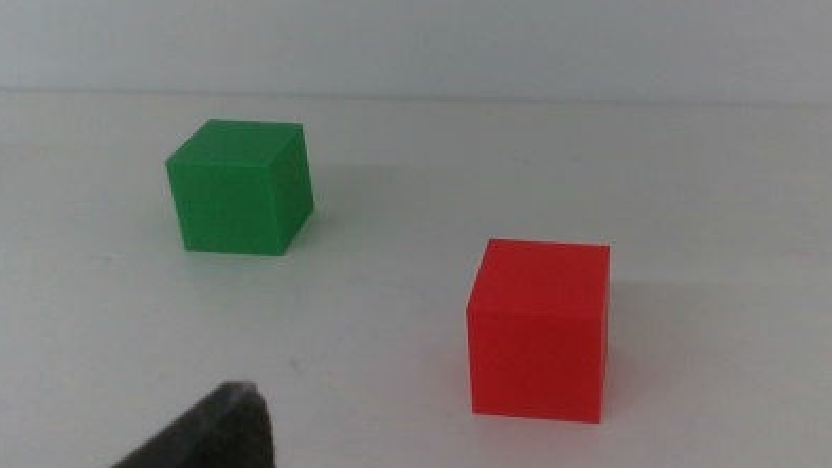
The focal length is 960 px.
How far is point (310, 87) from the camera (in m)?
0.67
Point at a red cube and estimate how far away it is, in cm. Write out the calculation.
Pixel: (540, 291)
Opposite edges: (531, 416), (541, 243)
Size in pixels = √((541 - 531)² + (416 - 243)²) = 173 px
Physical size ≈ 6.8 cm
Depth = focal length · physical size / size in pixels = 960 · 6.8 / 173 = 37.7 cm
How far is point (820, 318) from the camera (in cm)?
43.5
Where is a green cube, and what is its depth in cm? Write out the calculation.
Pixel: (240, 164)
Opposite edges: (170, 186), (310, 186)
Size in pixels = 310 - 170 = 140 px
Physical size ≈ 6.8 cm
Depth = focal length · physical size / size in pixels = 960 · 6.8 / 140 = 46.6 cm
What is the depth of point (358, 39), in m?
0.65
